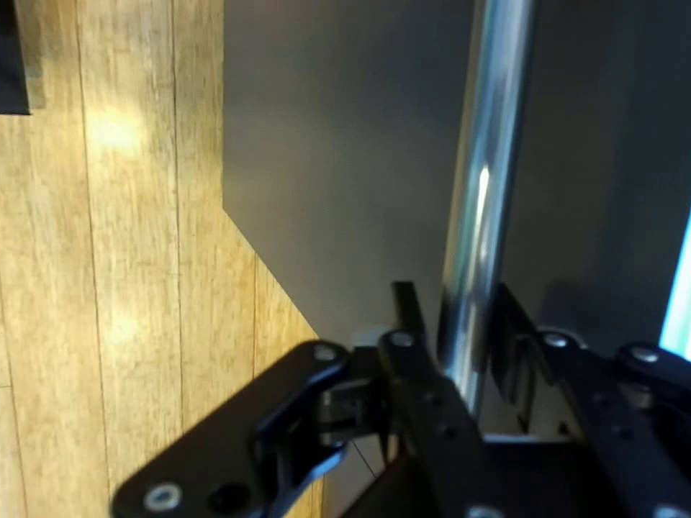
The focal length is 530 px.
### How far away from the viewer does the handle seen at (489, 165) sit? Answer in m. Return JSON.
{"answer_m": 0.127}

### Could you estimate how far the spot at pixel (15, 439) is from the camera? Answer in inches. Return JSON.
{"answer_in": 36.1}

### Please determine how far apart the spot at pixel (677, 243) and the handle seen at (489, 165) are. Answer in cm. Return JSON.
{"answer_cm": 4.4}

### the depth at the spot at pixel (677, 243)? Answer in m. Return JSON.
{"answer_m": 0.116}

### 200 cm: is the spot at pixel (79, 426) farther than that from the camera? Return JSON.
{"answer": false}

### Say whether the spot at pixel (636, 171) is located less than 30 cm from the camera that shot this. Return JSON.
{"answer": true}

